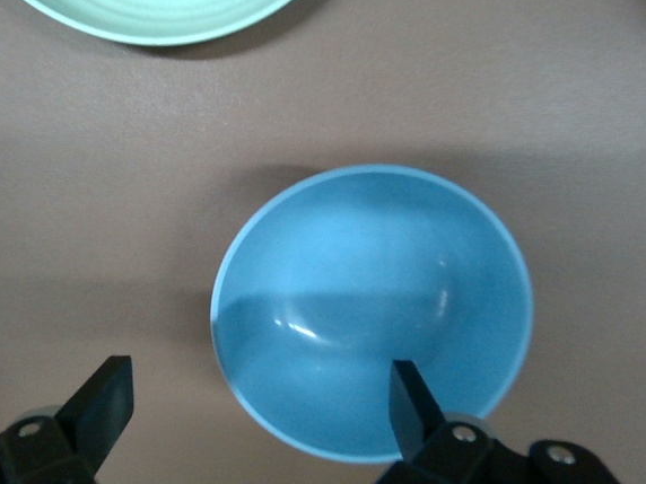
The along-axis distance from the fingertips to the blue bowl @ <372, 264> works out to 2.9 in.
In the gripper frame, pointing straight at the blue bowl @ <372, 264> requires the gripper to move up.
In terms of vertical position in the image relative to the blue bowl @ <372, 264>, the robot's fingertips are further down.
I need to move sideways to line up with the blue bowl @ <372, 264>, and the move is 2.1 in to the right.
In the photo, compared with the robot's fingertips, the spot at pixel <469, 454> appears lower.
